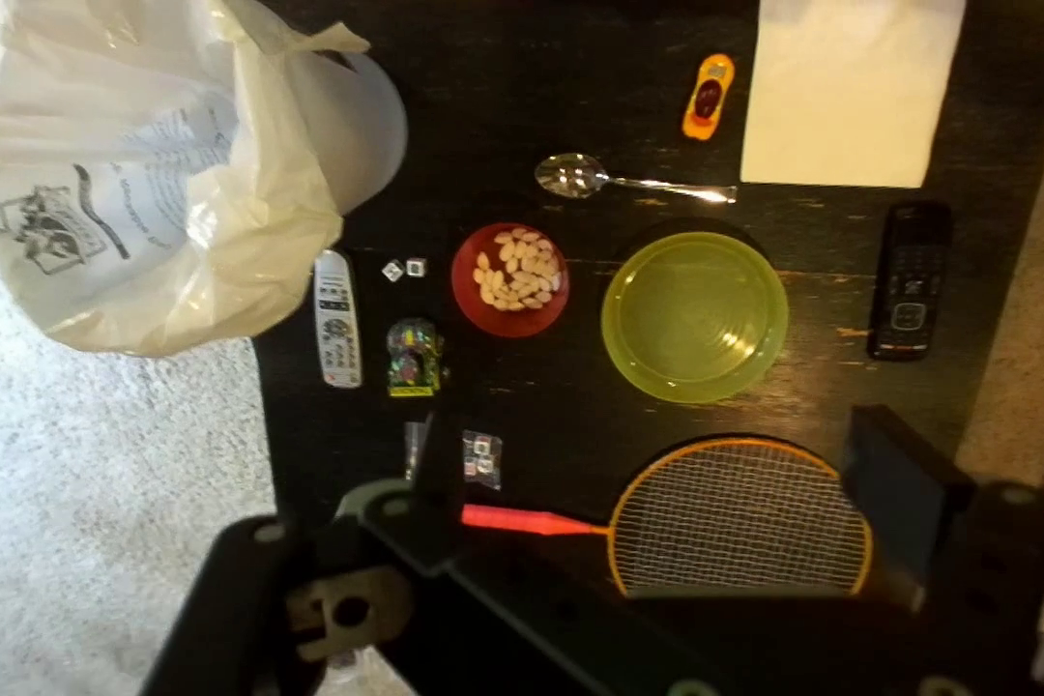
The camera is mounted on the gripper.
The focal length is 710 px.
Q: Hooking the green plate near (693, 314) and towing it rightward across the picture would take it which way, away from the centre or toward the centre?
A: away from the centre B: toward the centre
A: A
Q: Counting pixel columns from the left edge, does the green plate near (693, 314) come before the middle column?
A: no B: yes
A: A
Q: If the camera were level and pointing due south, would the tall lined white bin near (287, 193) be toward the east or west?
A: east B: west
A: A
